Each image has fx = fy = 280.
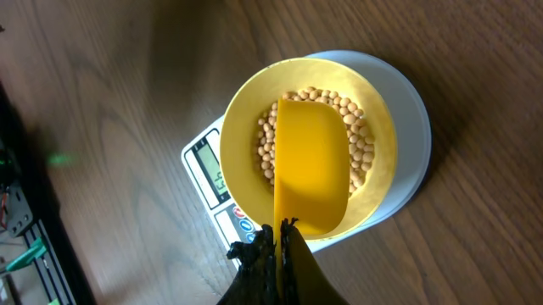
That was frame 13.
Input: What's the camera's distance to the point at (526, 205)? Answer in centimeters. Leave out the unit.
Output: 20.0
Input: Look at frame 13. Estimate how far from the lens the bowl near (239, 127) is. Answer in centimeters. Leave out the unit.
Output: 20.7
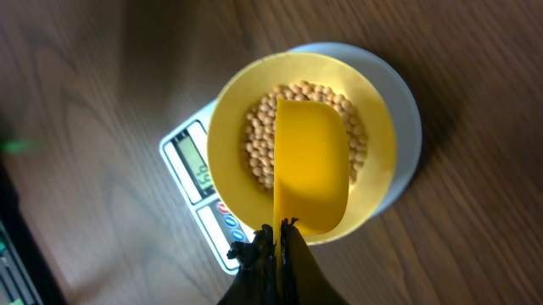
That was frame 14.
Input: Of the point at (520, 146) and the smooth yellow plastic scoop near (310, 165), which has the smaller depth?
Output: smooth yellow plastic scoop near (310, 165)
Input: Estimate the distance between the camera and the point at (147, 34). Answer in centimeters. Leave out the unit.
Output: 28.5
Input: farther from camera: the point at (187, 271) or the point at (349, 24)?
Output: point at (187, 271)
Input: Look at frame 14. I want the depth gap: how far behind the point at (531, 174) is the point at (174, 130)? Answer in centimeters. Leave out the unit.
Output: 8.3
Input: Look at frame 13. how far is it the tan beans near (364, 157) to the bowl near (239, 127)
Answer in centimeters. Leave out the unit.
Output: 9.4
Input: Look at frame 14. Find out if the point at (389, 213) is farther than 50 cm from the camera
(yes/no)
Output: No
